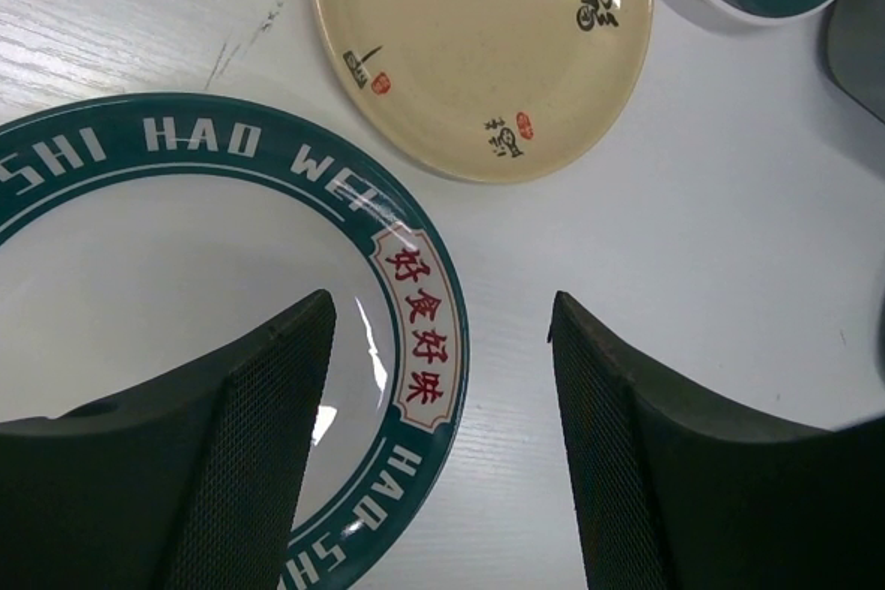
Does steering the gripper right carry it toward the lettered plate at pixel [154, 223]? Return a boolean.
False
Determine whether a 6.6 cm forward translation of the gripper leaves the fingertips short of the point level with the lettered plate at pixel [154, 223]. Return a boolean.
False
